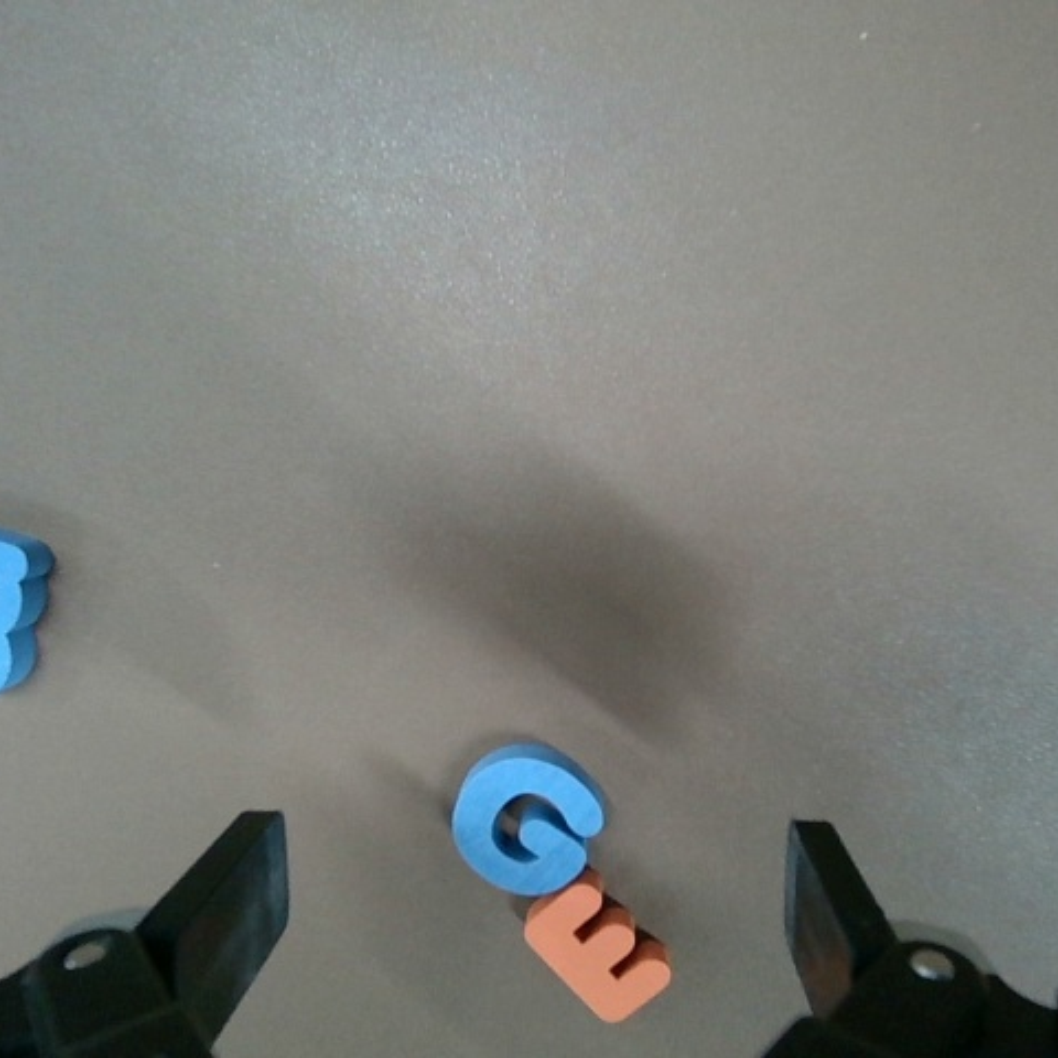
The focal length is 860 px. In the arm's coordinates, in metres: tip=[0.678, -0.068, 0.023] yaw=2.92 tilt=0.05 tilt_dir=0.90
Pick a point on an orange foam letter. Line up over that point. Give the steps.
Orange foam letter: at (616, 968)
Spot straight below the gripper: (546, 808)
Error right in the image ≈ 0.015 m
Error up in the image ≈ -0.042 m
Image right, in the arm's axes = (cos(yaw), sin(yaw)) = (cos(2.92), sin(2.92)) = (-0.976, 0.220)
Image up, in the arm's axes = (-sin(yaw), cos(yaw)) = (-0.220, -0.976)
Move = error right × image right + error up × image up = 0.015 × (-0.976, 0.220) + (-0.042) × (-0.220, -0.976) = (-0.005, 0.044) m
New position = tip + move = (0.678, -0.068) + (-0.005, 0.044) = (0.673, -0.024) m
Distance to move = √((-0.005)² + 0.044²) = 0.044 m
Lined up before the move (within 0.02 m)? 0.044 ≥ 0.02, so no
